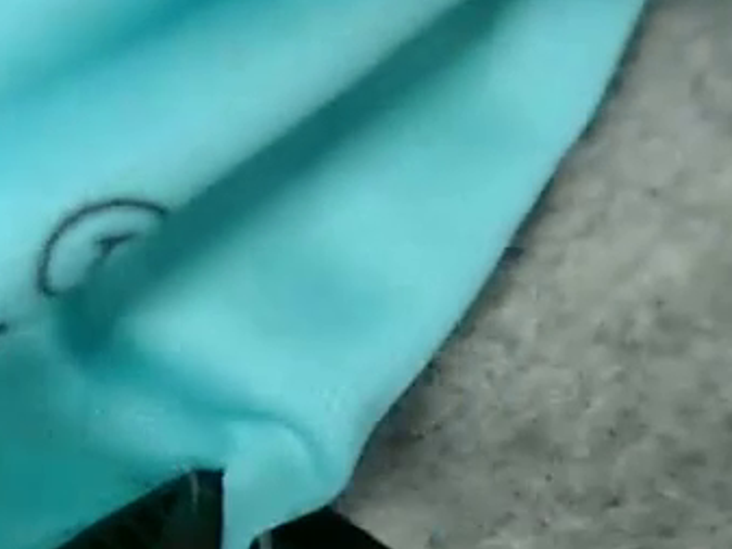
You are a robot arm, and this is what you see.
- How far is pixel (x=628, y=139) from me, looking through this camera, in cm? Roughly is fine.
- 11 centimeters
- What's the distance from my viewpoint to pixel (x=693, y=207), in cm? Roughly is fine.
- 11 centimeters
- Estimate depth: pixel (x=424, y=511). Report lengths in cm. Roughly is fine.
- 12 centimeters
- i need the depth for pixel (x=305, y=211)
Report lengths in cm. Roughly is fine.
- 11 centimeters
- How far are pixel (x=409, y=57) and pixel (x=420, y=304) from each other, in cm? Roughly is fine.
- 3 centimeters
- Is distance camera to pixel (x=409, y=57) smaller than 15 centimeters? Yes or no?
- Yes
